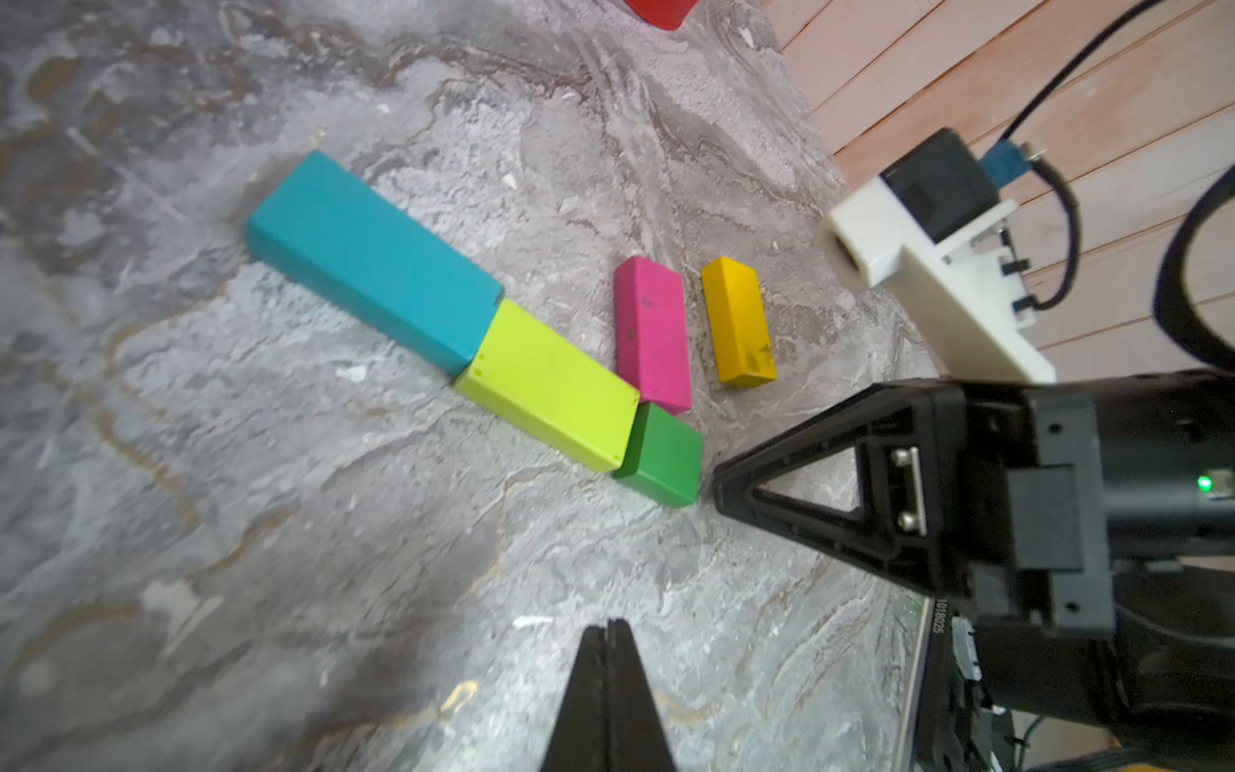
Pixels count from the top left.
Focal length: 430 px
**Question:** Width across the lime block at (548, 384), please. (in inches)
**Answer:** 1.2 in

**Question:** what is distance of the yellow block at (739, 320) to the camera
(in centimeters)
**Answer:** 21.4 cm

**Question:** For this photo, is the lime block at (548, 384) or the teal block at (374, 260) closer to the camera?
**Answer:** The teal block

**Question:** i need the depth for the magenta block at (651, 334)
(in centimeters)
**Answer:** 17.5 cm

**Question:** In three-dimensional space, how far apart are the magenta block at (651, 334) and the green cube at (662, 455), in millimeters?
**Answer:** 46 mm

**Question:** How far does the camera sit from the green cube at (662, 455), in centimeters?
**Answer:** 16.1 cm

